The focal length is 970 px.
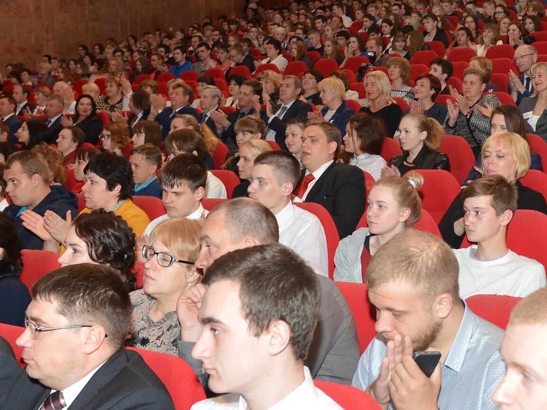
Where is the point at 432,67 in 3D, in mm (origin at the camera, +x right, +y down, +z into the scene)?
(1079, -935, 6544)

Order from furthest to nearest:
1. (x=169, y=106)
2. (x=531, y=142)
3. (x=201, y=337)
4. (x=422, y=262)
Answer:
(x=169, y=106), (x=531, y=142), (x=422, y=262), (x=201, y=337)

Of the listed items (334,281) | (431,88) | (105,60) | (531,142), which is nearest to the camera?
(334,281)

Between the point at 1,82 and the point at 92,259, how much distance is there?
36.3 ft

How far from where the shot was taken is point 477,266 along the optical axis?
9.65ft

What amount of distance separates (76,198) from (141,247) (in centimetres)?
203

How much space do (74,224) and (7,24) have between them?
41.6ft

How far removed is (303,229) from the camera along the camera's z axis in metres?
3.69

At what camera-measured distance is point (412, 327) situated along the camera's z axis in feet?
6.79

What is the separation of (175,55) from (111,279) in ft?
34.7

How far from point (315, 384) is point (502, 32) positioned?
708 centimetres

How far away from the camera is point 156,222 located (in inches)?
118

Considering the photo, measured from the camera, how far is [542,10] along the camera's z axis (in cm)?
909

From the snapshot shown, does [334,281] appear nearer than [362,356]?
No

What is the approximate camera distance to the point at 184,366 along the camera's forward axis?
7.40 ft

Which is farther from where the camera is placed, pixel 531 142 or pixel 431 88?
pixel 431 88

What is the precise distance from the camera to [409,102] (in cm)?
671

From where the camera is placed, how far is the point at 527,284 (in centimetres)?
282

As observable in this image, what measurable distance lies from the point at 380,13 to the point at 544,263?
849 centimetres

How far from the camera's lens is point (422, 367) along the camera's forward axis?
80.6 inches

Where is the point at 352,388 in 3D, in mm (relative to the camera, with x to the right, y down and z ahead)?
(147, 335, 1820)

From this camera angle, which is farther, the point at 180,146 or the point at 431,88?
the point at 431,88

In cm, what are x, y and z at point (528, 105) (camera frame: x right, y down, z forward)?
(162, -63, 602)
